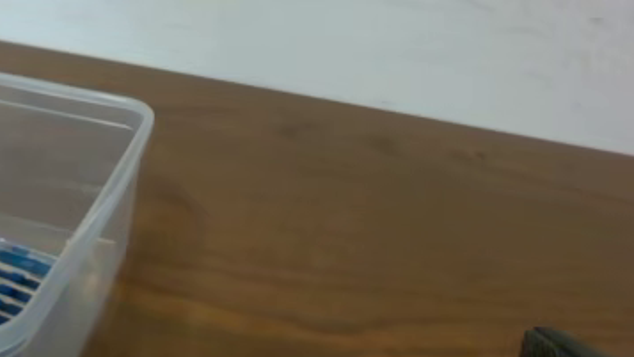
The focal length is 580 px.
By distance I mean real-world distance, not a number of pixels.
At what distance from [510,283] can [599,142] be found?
27.3cm

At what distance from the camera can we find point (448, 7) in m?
0.541

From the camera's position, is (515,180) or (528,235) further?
(515,180)

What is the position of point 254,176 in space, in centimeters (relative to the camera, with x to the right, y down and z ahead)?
(-5.2, -0.2, 46.6)

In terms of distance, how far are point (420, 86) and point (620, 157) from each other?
23.5 cm

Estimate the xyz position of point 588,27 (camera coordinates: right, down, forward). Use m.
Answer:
(0.242, -0.137, 0.555)

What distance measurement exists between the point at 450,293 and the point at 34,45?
0.465 m

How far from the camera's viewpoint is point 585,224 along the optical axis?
513mm

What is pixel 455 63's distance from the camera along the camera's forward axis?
0.570m

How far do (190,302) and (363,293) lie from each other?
111 millimetres

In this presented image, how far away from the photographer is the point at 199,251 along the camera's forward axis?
14.64 inches

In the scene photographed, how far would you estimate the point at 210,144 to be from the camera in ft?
1.618

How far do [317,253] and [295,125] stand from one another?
0.188m

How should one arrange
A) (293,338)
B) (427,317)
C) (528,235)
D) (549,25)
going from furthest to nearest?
(549,25) → (528,235) → (427,317) → (293,338)

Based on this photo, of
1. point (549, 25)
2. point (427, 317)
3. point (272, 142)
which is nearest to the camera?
point (427, 317)

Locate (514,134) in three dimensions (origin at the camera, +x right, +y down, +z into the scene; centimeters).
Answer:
(19.9, -4.6, 62.4)

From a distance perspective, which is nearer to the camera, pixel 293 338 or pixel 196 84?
pixel 293 338

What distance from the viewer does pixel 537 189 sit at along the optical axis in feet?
1.799

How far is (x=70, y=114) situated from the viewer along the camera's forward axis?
311mm

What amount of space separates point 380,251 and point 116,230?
0.635 ft

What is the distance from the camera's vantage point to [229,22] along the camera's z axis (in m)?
0.548

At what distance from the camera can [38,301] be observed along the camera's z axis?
18.6 cm
